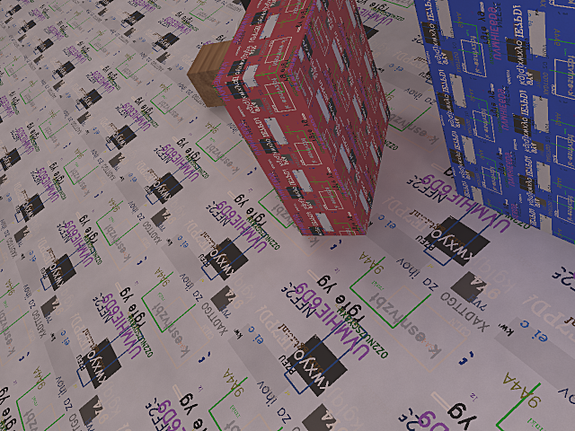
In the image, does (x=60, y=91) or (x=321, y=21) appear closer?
(x=321, y=21)

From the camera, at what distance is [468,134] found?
1.320ft

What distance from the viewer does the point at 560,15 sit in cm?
27.6

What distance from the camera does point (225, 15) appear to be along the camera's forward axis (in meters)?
0.84

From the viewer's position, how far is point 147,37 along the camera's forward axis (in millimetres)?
902

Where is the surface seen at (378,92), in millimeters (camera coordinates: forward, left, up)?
(534, -89, 119)

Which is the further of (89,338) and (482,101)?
(89,338)

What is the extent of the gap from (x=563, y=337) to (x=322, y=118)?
0.22m

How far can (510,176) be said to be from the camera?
0.40 meters

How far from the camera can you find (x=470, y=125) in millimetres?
393

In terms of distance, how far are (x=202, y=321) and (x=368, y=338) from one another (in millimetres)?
157

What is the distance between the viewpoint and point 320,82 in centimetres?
39.8

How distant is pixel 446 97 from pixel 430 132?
0.15 m

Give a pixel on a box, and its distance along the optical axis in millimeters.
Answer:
(309,109), 379 millimeters

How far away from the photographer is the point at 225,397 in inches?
17.33

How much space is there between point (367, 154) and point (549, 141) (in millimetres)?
175

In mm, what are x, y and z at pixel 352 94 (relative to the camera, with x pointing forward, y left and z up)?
(463, -55, 102)
